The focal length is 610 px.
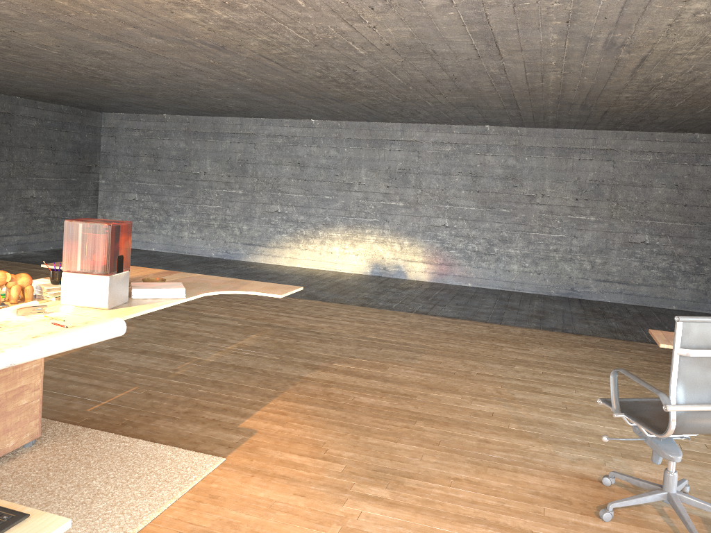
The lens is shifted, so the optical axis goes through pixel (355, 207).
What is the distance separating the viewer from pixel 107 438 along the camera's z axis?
11.0 ft

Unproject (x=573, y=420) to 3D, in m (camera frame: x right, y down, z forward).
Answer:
(1.46, 1.43, 4.10)

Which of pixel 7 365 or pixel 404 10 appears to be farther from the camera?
pixel 404 10

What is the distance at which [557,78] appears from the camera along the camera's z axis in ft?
17.6

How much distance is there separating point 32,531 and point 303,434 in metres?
2.44

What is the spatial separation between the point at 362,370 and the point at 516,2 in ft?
9.83

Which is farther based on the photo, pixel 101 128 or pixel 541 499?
pixel 101 128

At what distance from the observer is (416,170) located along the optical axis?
10.2 m

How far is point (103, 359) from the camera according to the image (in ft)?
15.5

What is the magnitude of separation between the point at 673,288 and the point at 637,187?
1.58m

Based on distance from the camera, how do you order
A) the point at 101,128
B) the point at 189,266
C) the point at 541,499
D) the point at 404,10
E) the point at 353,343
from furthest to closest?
the point at 101,128 → the point at 189,266 → the point at 353,343 → the point at 404,10 → the point at 541,499

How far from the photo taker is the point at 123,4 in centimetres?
386

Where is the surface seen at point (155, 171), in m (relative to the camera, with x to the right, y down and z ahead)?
(-3.80, -0.67, 11.67)

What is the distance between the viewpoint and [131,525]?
256cm

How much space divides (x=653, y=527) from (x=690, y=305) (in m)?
7.11

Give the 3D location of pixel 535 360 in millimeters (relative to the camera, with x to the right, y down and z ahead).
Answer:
(1617, 1379, 5502)

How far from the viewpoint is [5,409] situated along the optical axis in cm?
298

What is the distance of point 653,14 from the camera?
3.34 m

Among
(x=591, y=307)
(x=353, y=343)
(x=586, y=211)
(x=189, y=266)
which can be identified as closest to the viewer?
(x=353, y=343)

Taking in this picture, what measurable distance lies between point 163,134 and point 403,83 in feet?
22.3

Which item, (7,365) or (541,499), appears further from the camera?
(541,499)

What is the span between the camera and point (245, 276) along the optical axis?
946 cm

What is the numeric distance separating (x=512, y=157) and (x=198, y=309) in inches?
217
